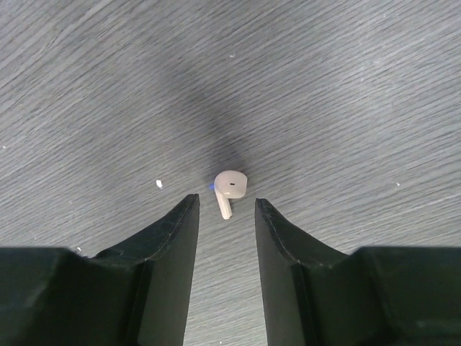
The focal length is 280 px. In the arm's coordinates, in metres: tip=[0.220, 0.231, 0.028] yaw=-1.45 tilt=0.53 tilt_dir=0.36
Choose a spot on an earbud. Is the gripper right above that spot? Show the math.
Earbud: at (229, 182)
Spot straight below the gripper: (228, 199)
Gap right in the picture ≈ 0.000 m
Gap up in the picture ≈ 0.011 m
Picture right, in the arm's axes = (cos(yaw), sin(yaw)) = (cos(-1.45), sin(-1.45)) = (0.121, -0.993)
Picture up, in the arm's axes = (-sin(yaw), cos(yaw)) = (0.993, 0.121)
Move = gap right * picture right + gap up * picture up = 0.000 * (0.121, -0.993) + 0.011 * (0.993, 0.121) = (0.011, 0.001) m
New position = tip + move = (0.220, 0.231) + (0.011, 0.001) = (0.231, 0.232) m
Distance to move = sqrt(0.011^2 + 0.001^2) = 0.011 m
Lined up (within 0.02 m)? 0.011 < 0.02, so yes
